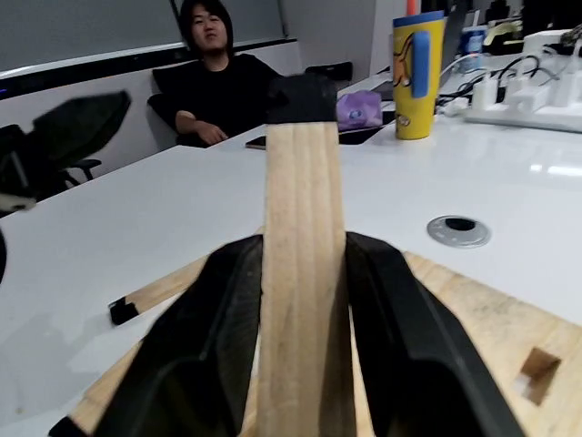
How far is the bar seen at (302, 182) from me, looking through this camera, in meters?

Looks like 0.102 meters.

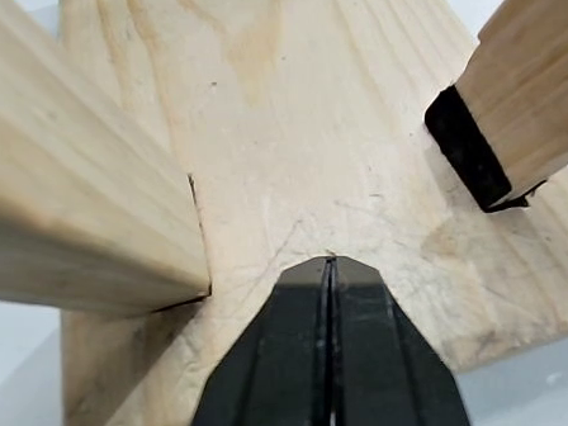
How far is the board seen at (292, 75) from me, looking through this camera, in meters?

Looks like 0.140 meters.

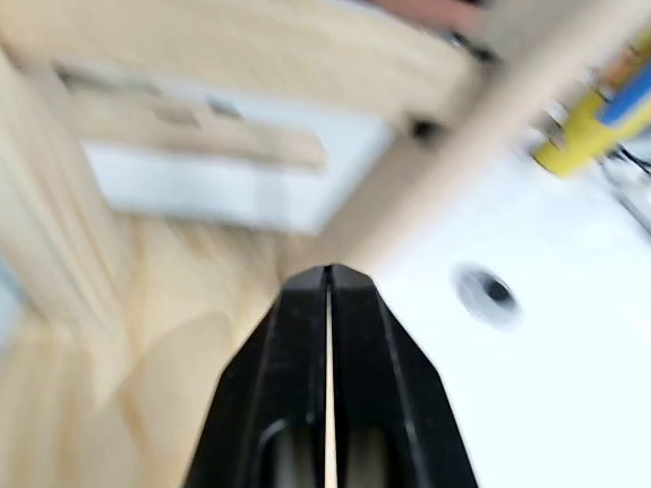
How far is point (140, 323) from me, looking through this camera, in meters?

Looks like 0.155 meters.

